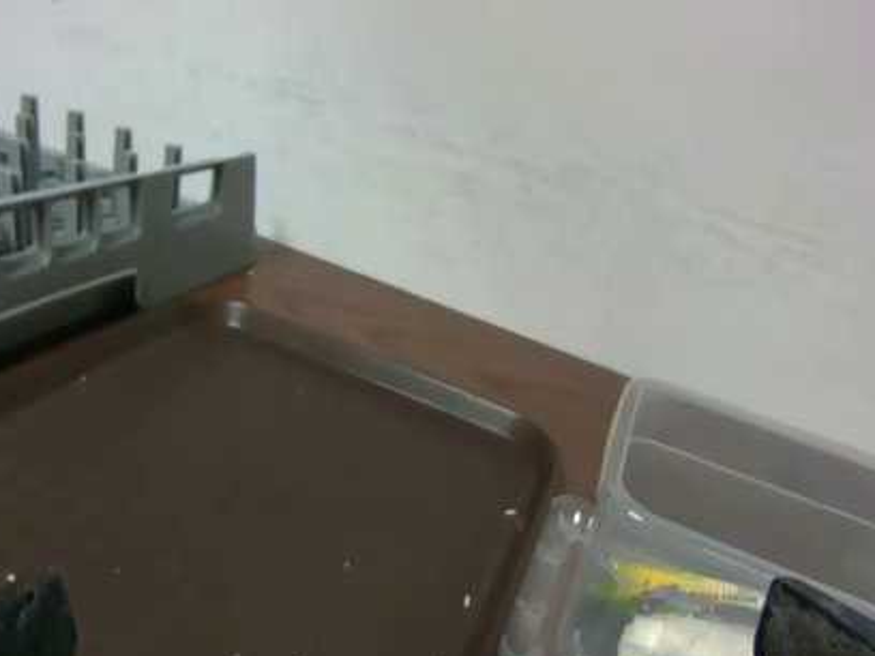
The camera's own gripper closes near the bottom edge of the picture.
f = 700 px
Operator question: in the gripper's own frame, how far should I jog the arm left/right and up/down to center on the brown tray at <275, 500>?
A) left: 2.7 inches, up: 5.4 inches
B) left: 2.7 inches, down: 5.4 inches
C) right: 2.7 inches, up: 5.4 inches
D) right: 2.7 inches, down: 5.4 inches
B
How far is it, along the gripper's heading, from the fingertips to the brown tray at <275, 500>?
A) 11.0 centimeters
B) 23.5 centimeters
B
